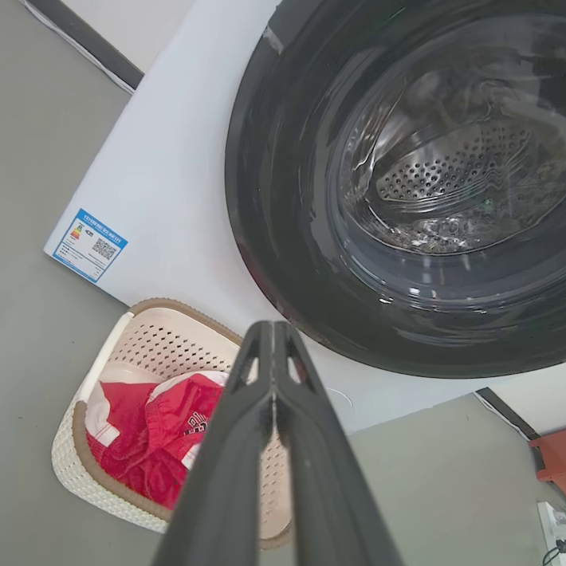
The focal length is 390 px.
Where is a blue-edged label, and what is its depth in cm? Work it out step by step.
Pixel: (90, 248)
Opposite edges: (66, 231), (111, 263)
Span in pixels = √((111 - 66)² + (263 - 231)²) = 55 px
Physical span ≈ 7.1 cm
Distance from the camera = focal length · physical span / span in pixels = 390 · 7.1 / 55 = 50.3 cm
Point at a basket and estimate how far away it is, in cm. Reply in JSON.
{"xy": [164, 343], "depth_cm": 52.8}
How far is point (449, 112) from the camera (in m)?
0.370
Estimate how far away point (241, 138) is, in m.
0.360
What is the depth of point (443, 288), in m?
0.479
